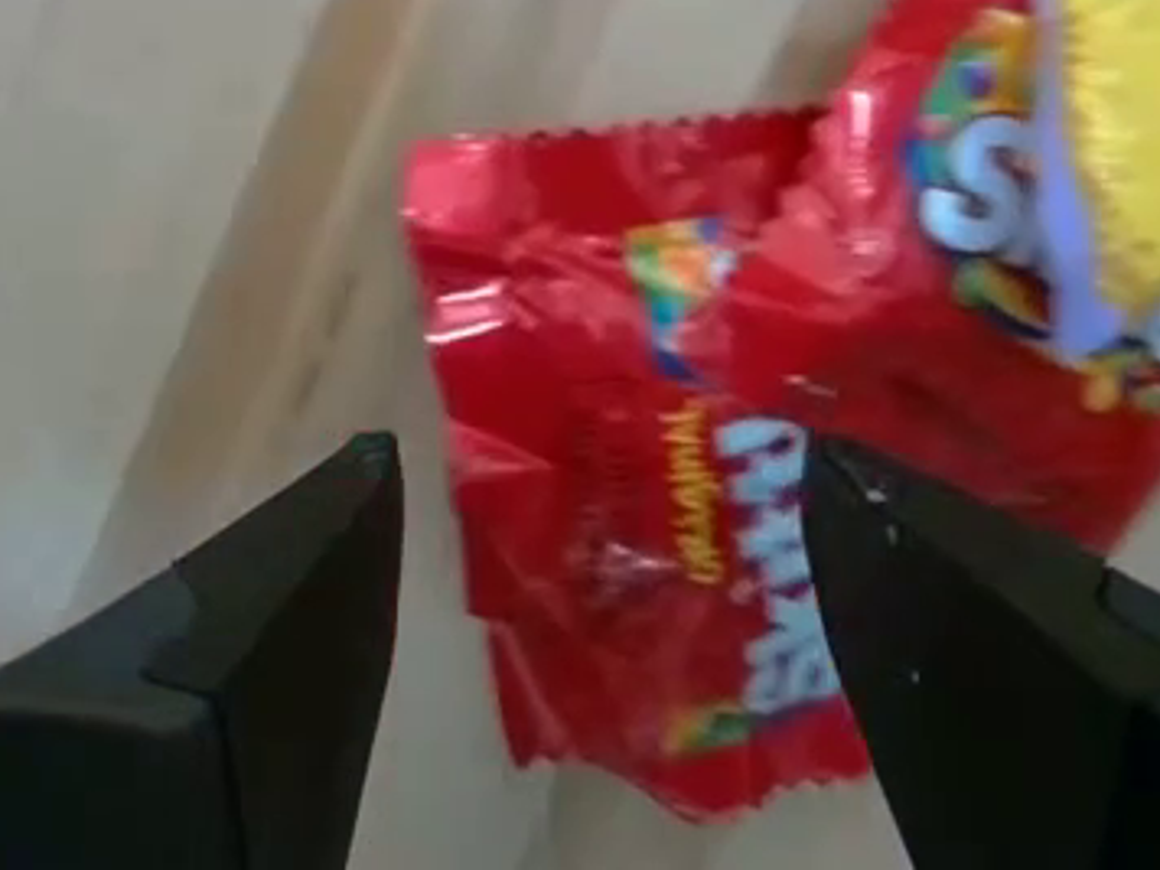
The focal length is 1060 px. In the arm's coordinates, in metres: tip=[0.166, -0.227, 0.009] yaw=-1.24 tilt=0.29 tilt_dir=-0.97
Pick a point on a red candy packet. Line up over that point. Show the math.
Red candy packet: at (620, 474)
Where the gripper would land: (599, 466)
Offset right in the picture ~ 0.003 m
Offset up in the picture ~ -0.001 m
Picture right, in the arm's axes = (cos(yaw), sin(yaw)) = (cos(-1.24), sin(-1.24)) = (0.325, -0.946)
Picture up, in the arm's axes = (-sin(yaw), cos(yaw)) = (0.946, 0.325)
Move = offset right * picture right + offset up * picture up = 0.003 * (0.325, -0.946) + (-0.001) * (0.946, 0.325) = (0.000, -0.003) m
Target = tip + move = (0.166, -0.227) + (0.000, -0.003) = (0.166, -0.230) m
Distance to move = sqrt(0.000**2 + (-0.003)**2) = 0.003 m
Lined up before moving (within 0.02 m)? 0.003 < 0.02, so yes
